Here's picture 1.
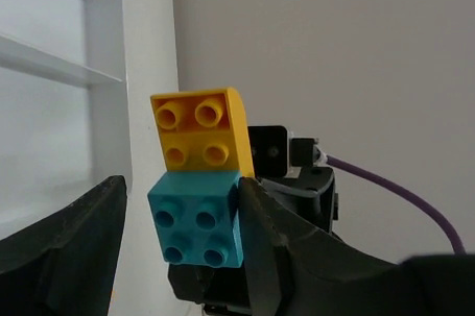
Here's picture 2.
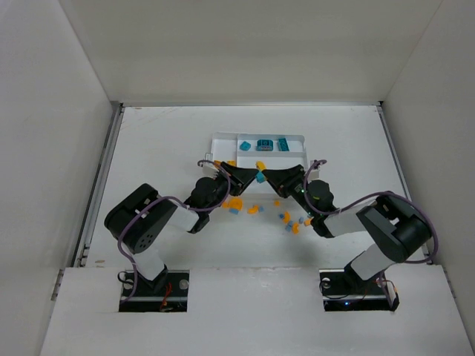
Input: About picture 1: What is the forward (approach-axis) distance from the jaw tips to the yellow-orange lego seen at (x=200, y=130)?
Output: around 2.1 cm
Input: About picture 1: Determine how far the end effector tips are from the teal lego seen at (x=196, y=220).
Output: around 1.3 cm
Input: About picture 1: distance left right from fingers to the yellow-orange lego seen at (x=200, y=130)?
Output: right by 0.5 cm
